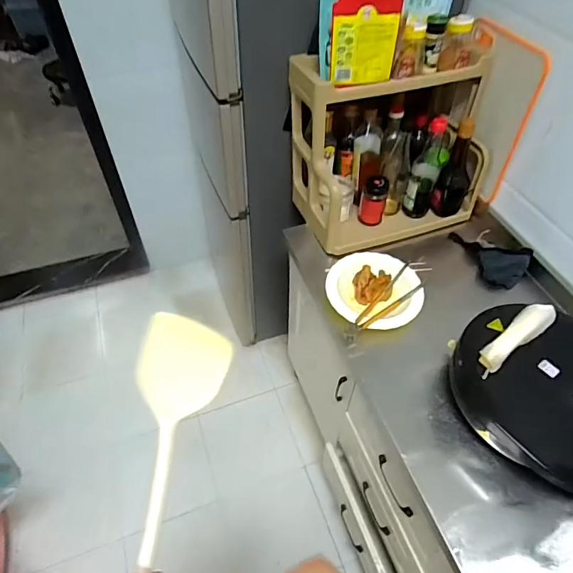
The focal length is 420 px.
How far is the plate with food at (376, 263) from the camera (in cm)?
88.5
